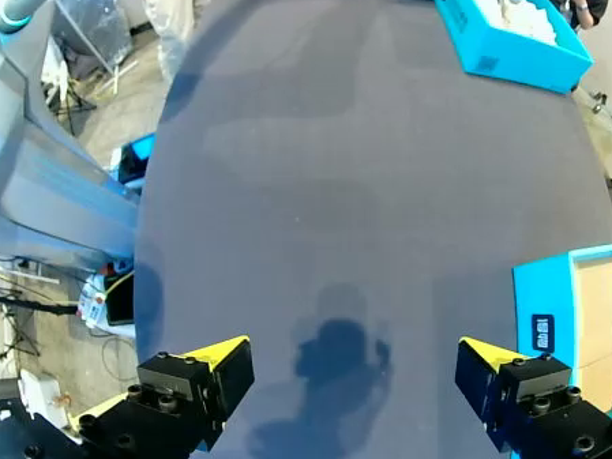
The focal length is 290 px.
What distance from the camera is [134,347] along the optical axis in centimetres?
120.4

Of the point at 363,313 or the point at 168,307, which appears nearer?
the point at 363,313

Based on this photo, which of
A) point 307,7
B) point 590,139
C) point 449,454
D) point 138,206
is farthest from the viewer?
point 138,206

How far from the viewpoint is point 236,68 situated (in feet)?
1.75

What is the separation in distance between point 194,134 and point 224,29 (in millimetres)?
336

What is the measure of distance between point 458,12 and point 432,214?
47.6cm

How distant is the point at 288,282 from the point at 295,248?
5.1cm

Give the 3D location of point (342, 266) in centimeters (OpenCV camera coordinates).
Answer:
(5.2, 5.3, 40.8)

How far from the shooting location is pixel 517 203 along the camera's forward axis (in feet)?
1.28

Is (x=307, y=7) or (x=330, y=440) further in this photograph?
(x=307, y=7)

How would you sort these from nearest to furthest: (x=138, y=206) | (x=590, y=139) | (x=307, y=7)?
(x=590, y=139) < (x=307, y=7) < (x=138, y=206)

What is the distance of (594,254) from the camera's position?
0.24 metres

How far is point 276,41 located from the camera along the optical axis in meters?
0.54

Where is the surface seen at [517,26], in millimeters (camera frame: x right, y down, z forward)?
(481, -515, 423)

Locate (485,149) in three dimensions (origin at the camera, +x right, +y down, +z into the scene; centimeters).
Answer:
(31.2, -14.8, 42.2)

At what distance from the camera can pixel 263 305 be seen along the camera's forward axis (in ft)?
1.34

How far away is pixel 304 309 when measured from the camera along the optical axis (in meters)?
0.40

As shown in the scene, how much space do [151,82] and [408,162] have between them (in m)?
2.03

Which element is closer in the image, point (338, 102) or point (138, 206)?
point (338, 102)

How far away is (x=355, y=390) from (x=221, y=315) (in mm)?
227

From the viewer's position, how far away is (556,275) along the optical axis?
0.841ft

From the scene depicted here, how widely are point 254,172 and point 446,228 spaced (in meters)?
0.32

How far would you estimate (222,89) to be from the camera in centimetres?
52.1
